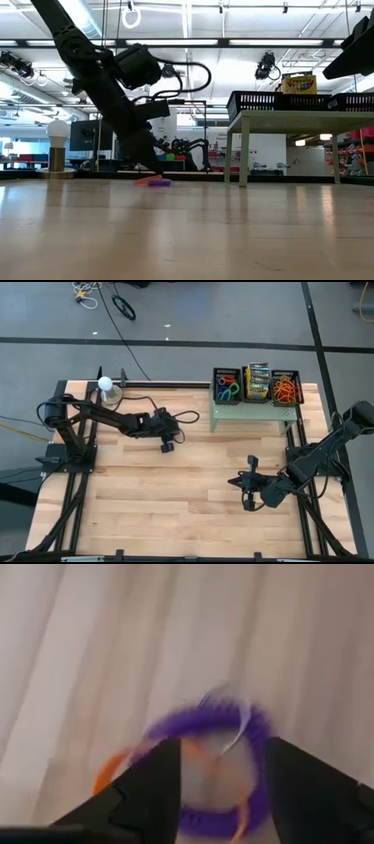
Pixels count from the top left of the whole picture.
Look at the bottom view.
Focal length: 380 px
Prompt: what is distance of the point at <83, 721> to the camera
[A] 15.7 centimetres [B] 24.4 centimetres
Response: A

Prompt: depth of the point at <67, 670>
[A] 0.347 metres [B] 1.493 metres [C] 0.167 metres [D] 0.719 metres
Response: C

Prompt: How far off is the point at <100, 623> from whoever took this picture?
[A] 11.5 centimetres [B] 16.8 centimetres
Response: B

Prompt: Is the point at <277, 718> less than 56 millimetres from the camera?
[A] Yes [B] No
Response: B

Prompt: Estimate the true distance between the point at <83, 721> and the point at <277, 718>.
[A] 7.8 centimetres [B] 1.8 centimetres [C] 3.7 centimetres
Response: A

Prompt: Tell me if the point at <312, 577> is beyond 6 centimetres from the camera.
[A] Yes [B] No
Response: A

